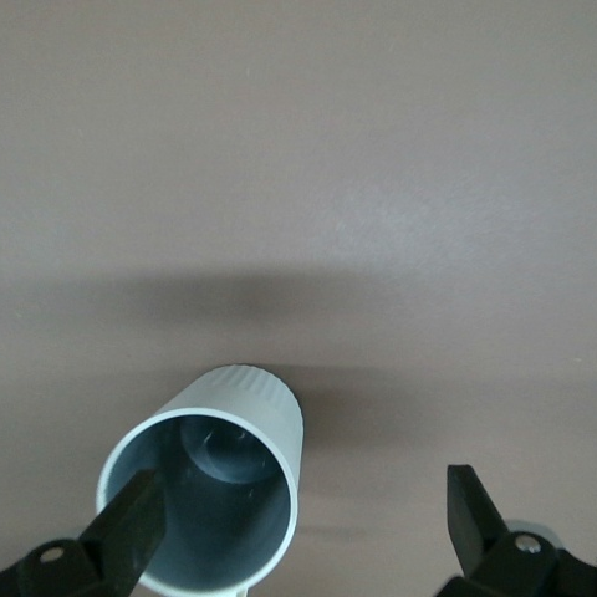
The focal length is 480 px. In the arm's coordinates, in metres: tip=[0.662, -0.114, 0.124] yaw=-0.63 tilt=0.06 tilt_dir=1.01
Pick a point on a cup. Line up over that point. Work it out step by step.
Cup: at (217, 462)
Going straight down, the gripper lands at: (318, 389)
Offset right in the picture ≈ -0.058 m
Offset up in the picture ≈ -0.037 m
Picture right, in the arm's axes = (cos(yaw), sin(yaw)) = (cos(-0.63), sin(-0.63)) = (0.808, -0.589)
Picture up, in the arm's axes = (-sin(yaw), cos(yaw)) = (0.589, 0.808)
Move = offset right × picture right + offset up × picture up = -0.058 × (0.808, -0.589) + (-0.037) × (0.589, 0.808) = (-0.069, 0.004) m
Goal = tip + move = (0.662, -0.114) + (-0.069, 0.004) = (0.593, -0.110) m
Length of the move = √((-0.069)² + 0.004²) = 0.069 m
Lined up before moving (within 0.02 m)? 0.069 ≥ 0.02, so no
